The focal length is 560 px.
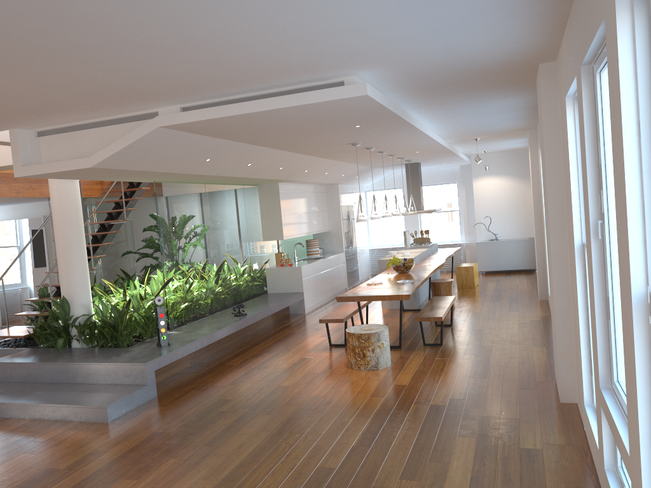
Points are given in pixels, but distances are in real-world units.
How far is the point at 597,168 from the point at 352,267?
9.67 m

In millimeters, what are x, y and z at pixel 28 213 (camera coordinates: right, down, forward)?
(-5706, -580, 10824)

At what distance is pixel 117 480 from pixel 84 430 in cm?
122

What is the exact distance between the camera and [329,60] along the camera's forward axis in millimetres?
3758

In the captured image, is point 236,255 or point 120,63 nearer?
point 120,63

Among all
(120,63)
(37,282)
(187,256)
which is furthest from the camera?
(37,282)

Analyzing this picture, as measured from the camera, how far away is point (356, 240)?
13.0 metres

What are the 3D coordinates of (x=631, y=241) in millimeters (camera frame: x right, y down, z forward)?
(1037, -10, 1911)

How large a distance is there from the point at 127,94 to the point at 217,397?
292 cm

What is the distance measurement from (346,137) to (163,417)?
139 inches

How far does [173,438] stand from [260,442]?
29.8 inches

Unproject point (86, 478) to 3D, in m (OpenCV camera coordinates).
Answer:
(-1.67, 1.63, 3.92)

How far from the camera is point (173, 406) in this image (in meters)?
5.29

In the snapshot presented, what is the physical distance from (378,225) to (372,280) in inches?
267

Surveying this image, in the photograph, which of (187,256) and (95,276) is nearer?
(187,256)

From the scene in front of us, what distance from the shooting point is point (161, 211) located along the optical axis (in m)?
7.09

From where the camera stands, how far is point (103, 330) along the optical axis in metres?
6.40

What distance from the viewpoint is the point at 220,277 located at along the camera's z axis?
8.36 m

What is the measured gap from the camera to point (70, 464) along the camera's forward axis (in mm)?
4170

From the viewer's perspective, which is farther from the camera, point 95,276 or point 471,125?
point 95,276

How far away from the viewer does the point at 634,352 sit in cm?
195

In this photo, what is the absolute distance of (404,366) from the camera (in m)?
5.95

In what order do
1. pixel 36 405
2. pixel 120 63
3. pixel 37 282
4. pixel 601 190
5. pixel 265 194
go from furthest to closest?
pixel 37 282 > pixel 265 194 > pixel 36 405 > pixel 120 63 > pixel 601 190
